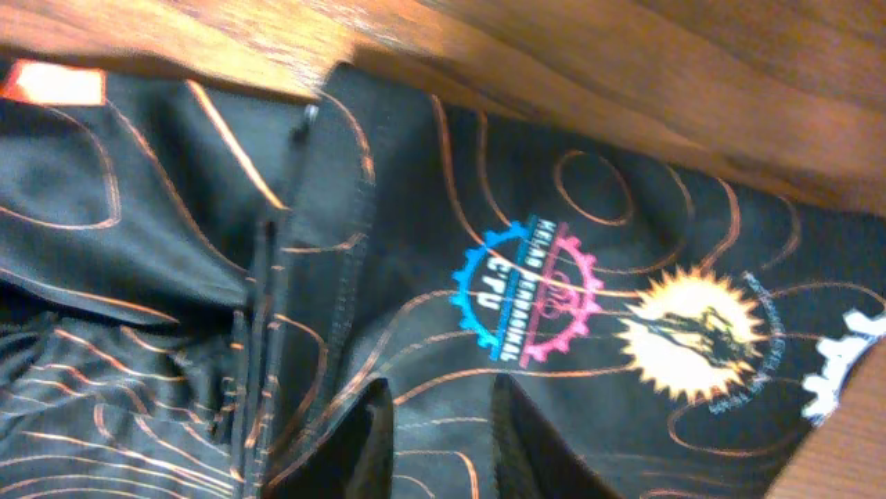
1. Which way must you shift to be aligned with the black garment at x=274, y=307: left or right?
left
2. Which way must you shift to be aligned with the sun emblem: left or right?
right
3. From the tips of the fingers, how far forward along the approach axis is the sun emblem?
approx. 4.2 cm
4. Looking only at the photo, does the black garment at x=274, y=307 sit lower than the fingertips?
no
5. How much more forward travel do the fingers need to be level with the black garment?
approx. 3.8 cm
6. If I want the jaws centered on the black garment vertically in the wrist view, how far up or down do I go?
up by 0.2 cm
